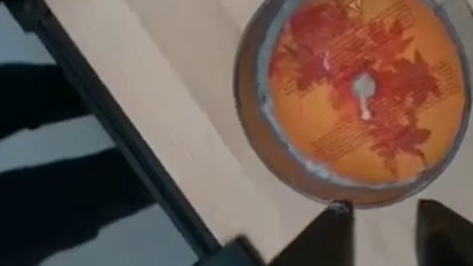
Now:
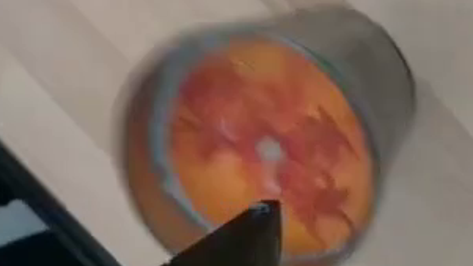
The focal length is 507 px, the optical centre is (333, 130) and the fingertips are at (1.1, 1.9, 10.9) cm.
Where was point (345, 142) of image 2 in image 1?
[434, 87]
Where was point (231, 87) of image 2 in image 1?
[339, 23]
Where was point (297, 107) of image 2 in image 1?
[396, 50]
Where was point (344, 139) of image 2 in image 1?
[434, 84]
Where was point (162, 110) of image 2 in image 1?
[271, 38]
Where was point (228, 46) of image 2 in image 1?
out of view
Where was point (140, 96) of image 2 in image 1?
[255, 22]
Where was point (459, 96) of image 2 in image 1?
out of view
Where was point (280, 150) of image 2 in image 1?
[373, 87]
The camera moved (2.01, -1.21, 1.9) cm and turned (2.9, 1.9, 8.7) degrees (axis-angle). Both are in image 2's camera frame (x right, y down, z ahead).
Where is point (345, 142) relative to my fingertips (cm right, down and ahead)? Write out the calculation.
Same point in image 1: (434, 87)
Lens distortion: small
Corrected for the turn = (434, 87) rotated by (-2.9, -1.9, -8.7) degrees = (411, 99)
Parallax in x = 411 - 345 = 66 px
Pixels from centre = 411 - 333 = 78 px
Depth = (focal length * move right - pixels from centre * move ahead) / parallax = (507 * 2.01 - 78 * 1.9) / 66 = (1019.07 - 148.2) / 66 = 870.87 / 66 = 13.2 cm
Right of the camera = (x - centre x) * depth / focal length = (345 - 333) * 13.2 / 507 = 0.3 cm
Down from the camera = (y - centre y) * depth / focal length = (142 - 130) * 13.2 / 507 = 0.3 cm
From the fingertips = (right, down, depth) - fingertips = (0.3, 0.3, 13.2) - (1.1, 1.9, 10.9) = (-0.8, -1.6, 2.3) cm
Between the fingers? no
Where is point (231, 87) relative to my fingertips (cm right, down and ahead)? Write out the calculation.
Same point in image 1: (339, 23)
Lens distortion: small
Corrected for the turn = (339, 23) rotated by (-2.9, -1.9, -8.7) degrees = (308, 51)
Parallax in x = 308 - 231 = 77 px
Pixels from centre = 308 - 333 = -25 px
Depth = (focal length * move right - pixels from centre * move ahead) / parallax = (507 * 2.01 - (-25) * 1.9) / 77 = (1019.07 - (-47.5)) / 77 = 1066.57 / 77 = 13.9 cm
Right of the camera = (x - centre x) * depth / focal length = (231 - 333) * 13.9 / 507 = -2.8 cm
Down from the camera = (y - centre y) * depth / focal length = (87 - 130) * 13.9 / 507 = -1.2 cm
From the fingertips = (right, down, depth) - fingertips = (-2.8, -1.2, 13.9) - (1.1, 1.9, 10.9) = (-3.9, -3.1, 3.0) cm
Between the fingers? no
